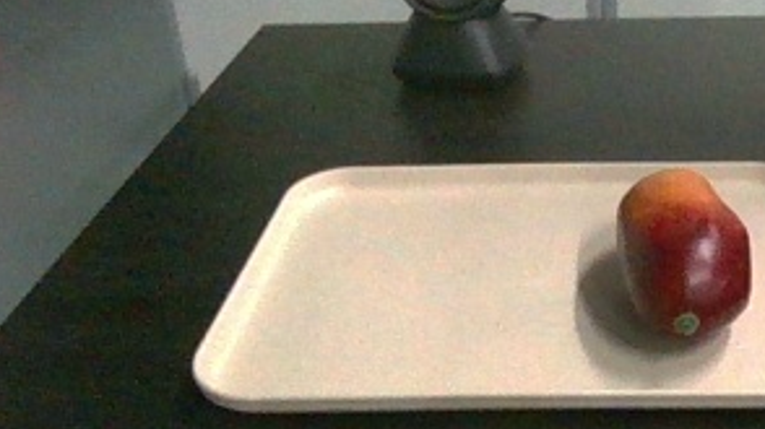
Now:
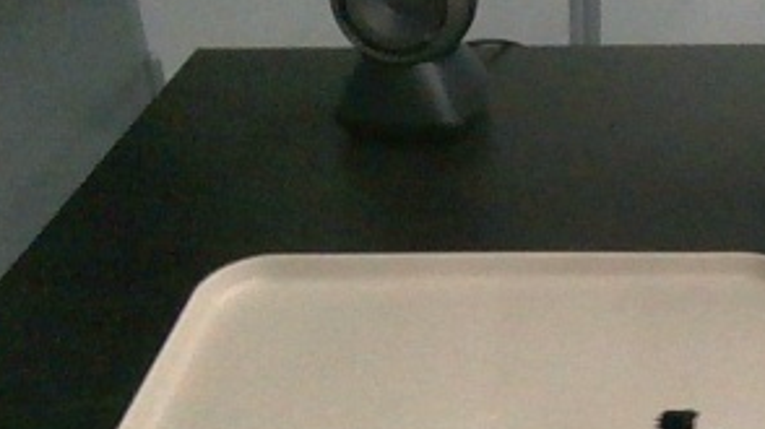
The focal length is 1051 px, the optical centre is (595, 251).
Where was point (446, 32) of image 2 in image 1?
out of view
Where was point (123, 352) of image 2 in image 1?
[228, 240]
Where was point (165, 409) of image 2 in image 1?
[269, 276]
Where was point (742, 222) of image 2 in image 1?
[752, 144]
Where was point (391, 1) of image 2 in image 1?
out of view
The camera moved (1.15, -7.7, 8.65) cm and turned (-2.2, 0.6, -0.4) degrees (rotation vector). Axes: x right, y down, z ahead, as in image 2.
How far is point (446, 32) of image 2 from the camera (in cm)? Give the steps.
Match in image 1: out of view, so can't triangulate
Estimated depth ≈ 64.3 cm
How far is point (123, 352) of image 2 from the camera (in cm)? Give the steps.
Match in image 1: (228, 240)
Lens distortion: small
With the camera's turn undone = (228, 240) rotated by (2.2, -0.6, 0.4) degrees = (215, 197)
Shift in y = 197 - 352 = -155 px
Pixels from centre = 197 - 251 = -54 px
Depth = (focal length * move down - pixels from centre * move ahead) / shift = (1051 * (-7.7) - (-54) * 8.65) / (-155) = (-8092.7 - (-467.1)) / (-155) = -7625.6 / (-155) = 49.2 cm
